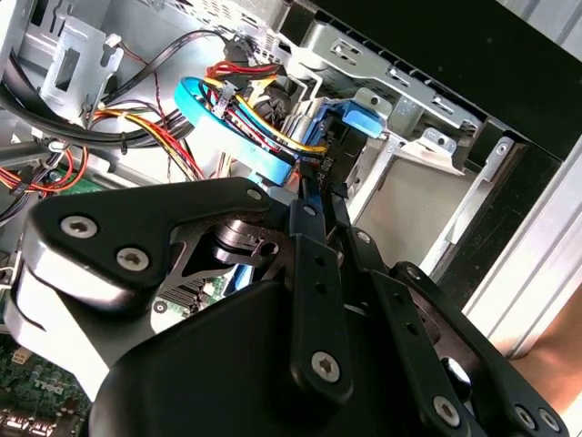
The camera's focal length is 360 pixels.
Tell me the distance from the viewpoint to the spot at (212, 45).
11.1 inches

How much is the distance from the spot at (310, 309) to the spot at (140, 375)?
1.4 inches

Looking at this photo, what's the depth of the spot at (140, 375)?
2.2 inches

